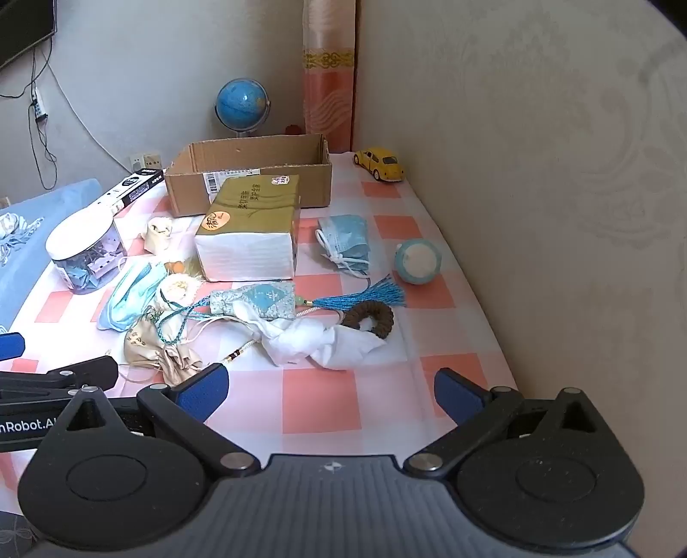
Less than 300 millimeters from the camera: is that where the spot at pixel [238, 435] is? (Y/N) Y
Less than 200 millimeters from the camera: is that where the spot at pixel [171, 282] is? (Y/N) N
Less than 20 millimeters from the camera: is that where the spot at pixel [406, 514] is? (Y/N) N
